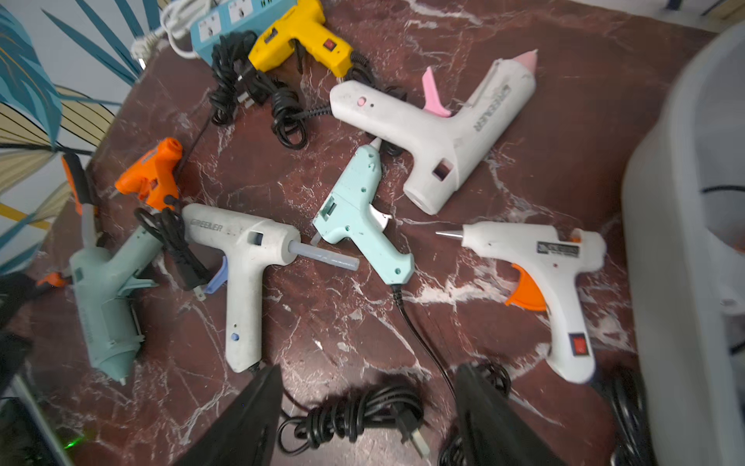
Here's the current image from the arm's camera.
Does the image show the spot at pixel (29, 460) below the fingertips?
Yes.
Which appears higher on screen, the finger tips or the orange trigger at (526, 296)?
The orange trigger at (526, 296).
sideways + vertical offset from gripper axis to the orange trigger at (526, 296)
13.2 cm right and 5.6 cm down.
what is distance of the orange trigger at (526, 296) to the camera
21.7 cm.
